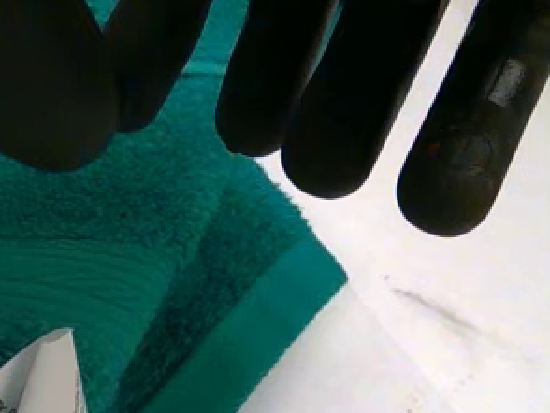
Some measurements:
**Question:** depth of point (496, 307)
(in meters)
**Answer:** 0.342 meters.

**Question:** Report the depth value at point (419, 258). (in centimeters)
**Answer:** 32.9 centimeters.

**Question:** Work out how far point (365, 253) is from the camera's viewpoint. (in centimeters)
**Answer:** 30.8 centimeters.

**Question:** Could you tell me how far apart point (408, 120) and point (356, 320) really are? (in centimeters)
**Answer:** 17.0 centimeters.

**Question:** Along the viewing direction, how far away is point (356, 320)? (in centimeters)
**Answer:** 27.6 centimeters.

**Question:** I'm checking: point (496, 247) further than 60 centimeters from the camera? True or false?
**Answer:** False.

